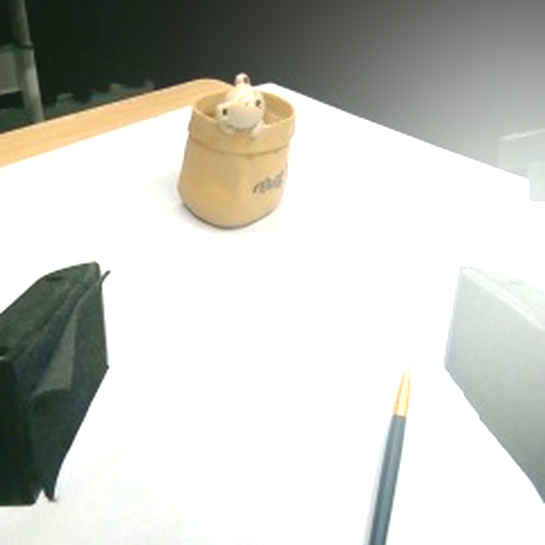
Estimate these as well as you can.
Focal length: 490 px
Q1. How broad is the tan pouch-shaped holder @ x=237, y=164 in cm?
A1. ~7.6 centimeters

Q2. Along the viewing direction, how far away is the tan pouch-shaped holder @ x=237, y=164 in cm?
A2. ~33.6 centimeters

